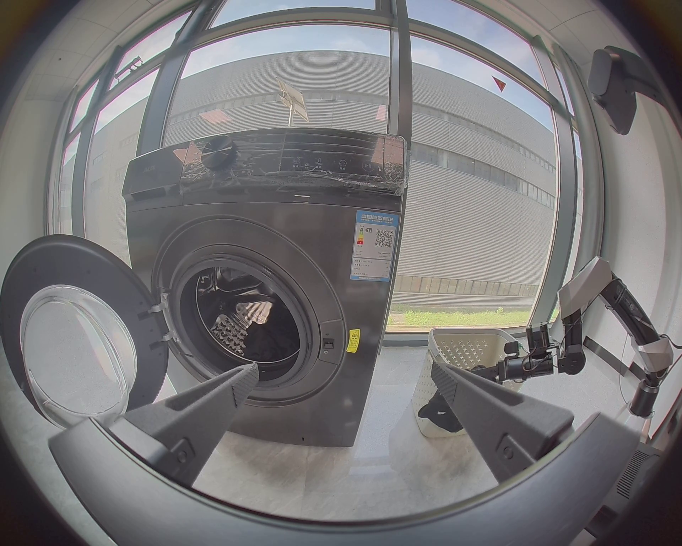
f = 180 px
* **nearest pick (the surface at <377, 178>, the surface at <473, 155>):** The surface at <377, 178>
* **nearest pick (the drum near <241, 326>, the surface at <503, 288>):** The drum near <241, 326>
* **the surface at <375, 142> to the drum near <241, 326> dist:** 55.7 cm
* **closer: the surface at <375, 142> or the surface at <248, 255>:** The surface at <375, 142>
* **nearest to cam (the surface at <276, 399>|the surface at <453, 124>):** The surface at <276, 399>
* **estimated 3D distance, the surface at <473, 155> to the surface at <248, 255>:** 114.9 cm
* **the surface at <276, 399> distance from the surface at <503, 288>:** 144.4 cm
